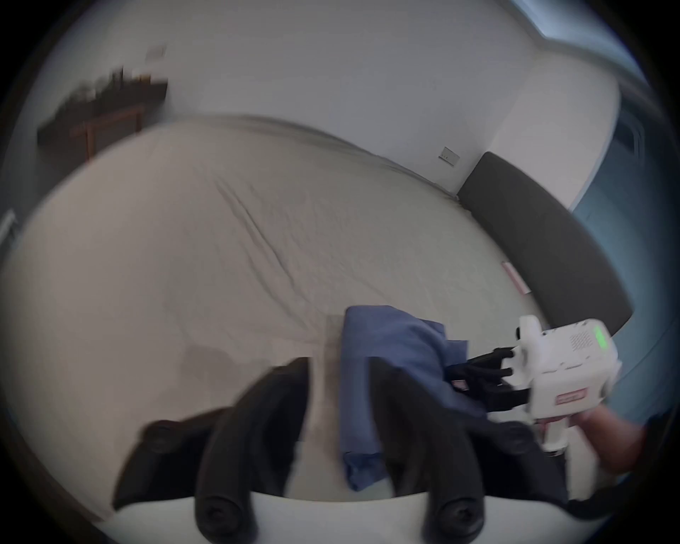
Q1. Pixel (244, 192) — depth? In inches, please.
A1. Approx. 13.4 inches.

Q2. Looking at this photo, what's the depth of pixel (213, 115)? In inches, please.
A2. Approx. 28.0 inches.

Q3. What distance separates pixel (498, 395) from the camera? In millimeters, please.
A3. Approx. 153 millimeters.

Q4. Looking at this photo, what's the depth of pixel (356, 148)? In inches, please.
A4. Approx. 41.4 inches.

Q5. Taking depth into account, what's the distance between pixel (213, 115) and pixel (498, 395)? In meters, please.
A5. Approx. 1.416 meters.

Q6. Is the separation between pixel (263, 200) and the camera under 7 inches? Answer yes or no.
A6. No.

